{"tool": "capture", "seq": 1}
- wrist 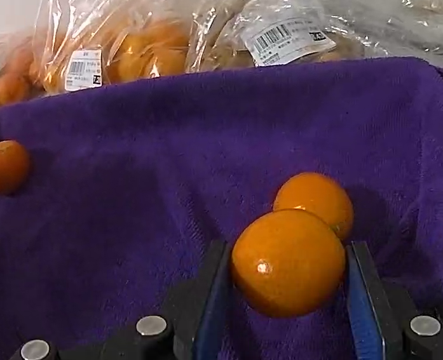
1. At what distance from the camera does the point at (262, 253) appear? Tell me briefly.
About 109 mm.
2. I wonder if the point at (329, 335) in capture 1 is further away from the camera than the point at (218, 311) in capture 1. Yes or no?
yes
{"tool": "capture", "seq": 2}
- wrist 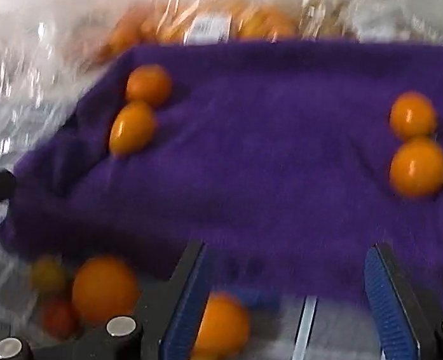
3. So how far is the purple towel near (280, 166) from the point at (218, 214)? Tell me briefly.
Approximately 54 mm.
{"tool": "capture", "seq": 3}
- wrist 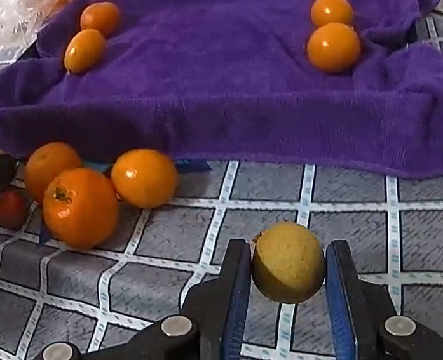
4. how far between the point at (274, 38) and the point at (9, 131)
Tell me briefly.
~207 mm
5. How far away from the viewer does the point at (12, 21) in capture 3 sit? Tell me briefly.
Maybe 408 mm.
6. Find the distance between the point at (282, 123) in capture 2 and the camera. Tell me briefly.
292 mm, roughly.
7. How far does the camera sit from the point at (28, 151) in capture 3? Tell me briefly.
Roughly 260 mm from the viewpoint.
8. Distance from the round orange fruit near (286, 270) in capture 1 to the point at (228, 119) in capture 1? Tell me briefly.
About 129 mm, straight-line.
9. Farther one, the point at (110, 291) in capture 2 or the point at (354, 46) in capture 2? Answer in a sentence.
The point at (354, 46) in capture 2 lies farther out.
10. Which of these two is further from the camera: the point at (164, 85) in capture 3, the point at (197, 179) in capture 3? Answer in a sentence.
It's the point at (164, 85) in capture 3.
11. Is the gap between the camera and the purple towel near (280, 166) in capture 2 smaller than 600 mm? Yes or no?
yes
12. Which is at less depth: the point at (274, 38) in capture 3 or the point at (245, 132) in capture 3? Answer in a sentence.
I'd say the point at (245, 132) in capture 3.
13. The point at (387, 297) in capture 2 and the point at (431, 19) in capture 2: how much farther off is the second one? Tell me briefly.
Just about 222 mm.
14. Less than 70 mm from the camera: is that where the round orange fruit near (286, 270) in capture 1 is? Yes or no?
no
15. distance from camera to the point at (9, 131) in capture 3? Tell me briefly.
256 mm or so.
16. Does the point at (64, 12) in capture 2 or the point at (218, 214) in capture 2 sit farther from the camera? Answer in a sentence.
It's the point at (64, 12) in capture 2.
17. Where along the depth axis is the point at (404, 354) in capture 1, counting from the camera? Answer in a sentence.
It's 68 mm away.
